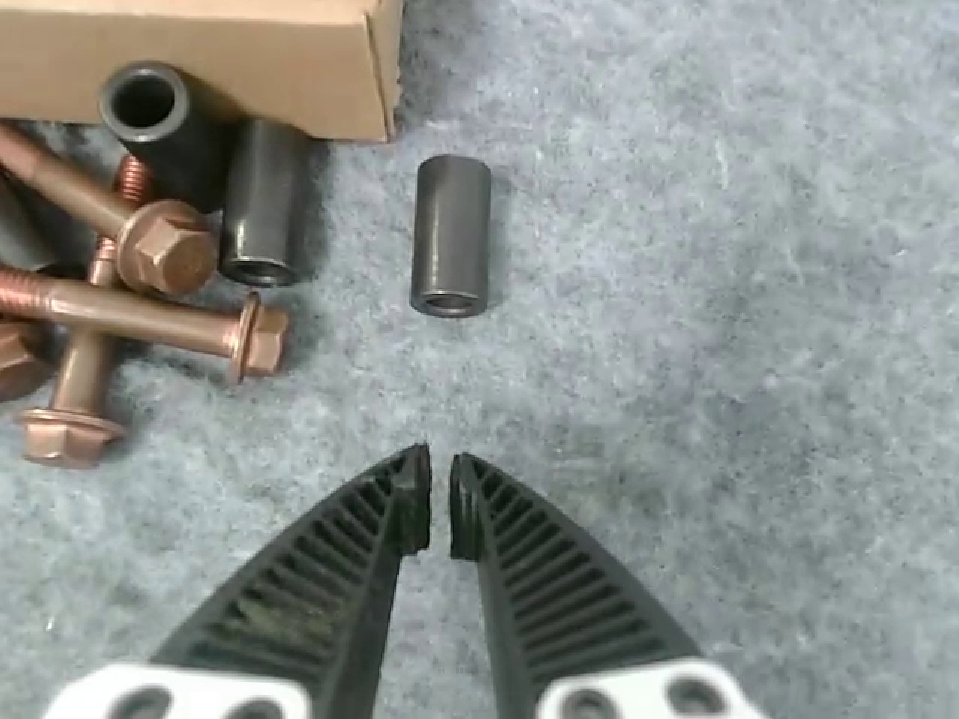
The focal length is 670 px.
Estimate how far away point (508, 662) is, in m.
0.084
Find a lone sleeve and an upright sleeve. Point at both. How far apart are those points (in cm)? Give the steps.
Lone sleeve: pixel (451, 234), depth ≈ 15.6 cm
Upright sleeve: pixel (144, 102), depth ≈ 14.5 cm
Difference across the image ≈ 7.0 cm
Depth difference = 15.6 − 14.5 = 1.1 cm
Total distance = √(difference across the image² + depth difference²) = √(7.0² + 1.1²) = 7.1 cm
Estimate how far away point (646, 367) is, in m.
0.166
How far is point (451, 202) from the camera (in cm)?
15.8
